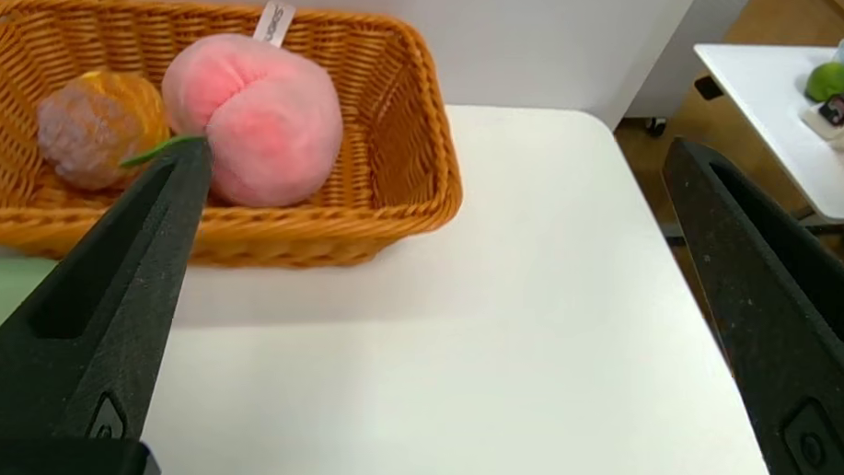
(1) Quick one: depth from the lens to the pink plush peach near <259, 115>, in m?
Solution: 0.344 m.
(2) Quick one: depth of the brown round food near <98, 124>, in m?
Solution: 0.342 m.
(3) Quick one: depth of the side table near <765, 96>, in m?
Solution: 1.087 m.
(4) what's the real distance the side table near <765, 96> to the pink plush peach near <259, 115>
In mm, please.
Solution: 1076 mm.
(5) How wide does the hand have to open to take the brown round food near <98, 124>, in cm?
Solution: 7.6 cm.
